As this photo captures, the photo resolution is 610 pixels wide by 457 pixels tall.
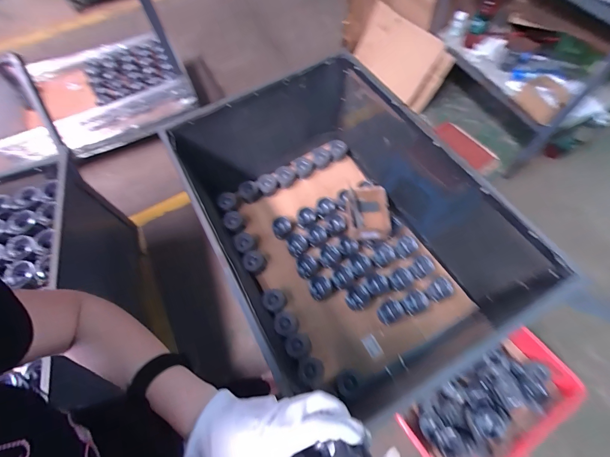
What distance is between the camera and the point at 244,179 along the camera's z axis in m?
1.36

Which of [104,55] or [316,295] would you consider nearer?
[316,295]

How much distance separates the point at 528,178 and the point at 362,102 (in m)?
1.40

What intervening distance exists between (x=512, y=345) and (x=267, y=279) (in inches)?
40.96

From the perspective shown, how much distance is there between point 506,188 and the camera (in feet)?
6.78

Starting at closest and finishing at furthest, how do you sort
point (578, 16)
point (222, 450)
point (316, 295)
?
point (222, 450)
point (316, 295)
point (578, 16)

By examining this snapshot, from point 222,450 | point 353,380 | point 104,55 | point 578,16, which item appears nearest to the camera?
point 222,450

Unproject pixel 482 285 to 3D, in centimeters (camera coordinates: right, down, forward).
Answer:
(67.8, 21.8, 113.8)

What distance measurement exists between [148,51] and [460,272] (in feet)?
6.96

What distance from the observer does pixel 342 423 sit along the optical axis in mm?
295

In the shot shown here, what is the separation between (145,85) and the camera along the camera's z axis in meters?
1.73

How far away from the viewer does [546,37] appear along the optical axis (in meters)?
1.42

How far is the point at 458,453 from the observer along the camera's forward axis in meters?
1.02

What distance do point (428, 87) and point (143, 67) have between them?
1.67 metres

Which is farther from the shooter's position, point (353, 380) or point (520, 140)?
point (520, 140)

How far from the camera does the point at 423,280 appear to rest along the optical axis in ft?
3.90

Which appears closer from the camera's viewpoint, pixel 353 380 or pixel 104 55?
pixel 353 380

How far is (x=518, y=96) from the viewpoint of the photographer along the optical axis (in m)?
1.37

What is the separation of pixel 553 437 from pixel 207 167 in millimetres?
1889

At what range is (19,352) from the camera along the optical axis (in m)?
0.27

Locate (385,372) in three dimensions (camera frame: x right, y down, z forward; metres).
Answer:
(0.282, 0.507, 1.047)

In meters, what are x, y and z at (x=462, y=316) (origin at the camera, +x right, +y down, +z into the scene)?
(0.593, 0.329, 1.120)

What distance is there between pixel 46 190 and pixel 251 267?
73.6cm
